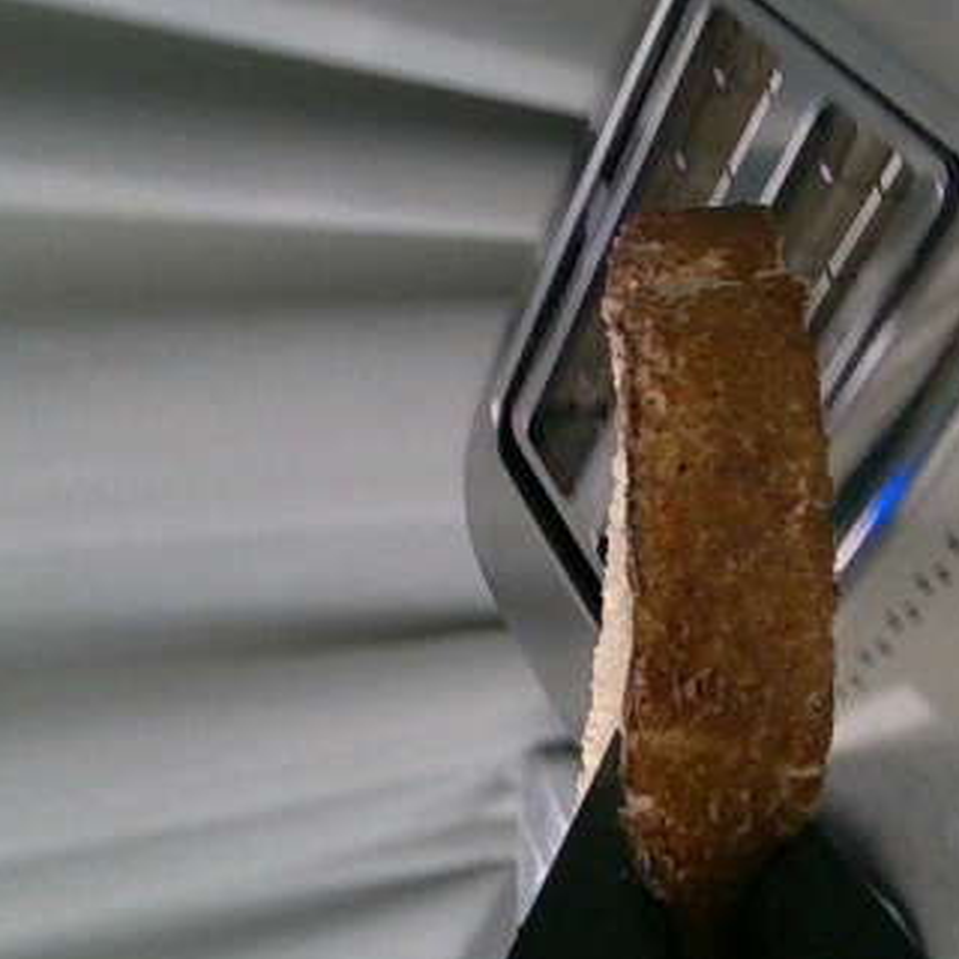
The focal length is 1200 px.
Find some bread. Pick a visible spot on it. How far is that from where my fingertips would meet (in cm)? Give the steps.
Where the fingertips would meet: at (640, 760), depth ≈ 10.0 cm
Bread: at (720, 594), depth ≈ 7.9 cm
Forward = object depth - fingertip depth = 7.9 - 10.0 = -2.1 cm
Right of the fingertips ≈ 0.4 cm
Down from the fingertips ≈ -1.6 cm
Straight-line distance = sqrt(forward^2 + right^2 + down^2) = sqrt((-2.1)^2 + 0.4^2 + (-1.6)^2) = 2.7 cm
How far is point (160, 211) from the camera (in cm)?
36.8
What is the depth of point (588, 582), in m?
0.34
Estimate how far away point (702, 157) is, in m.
0.30
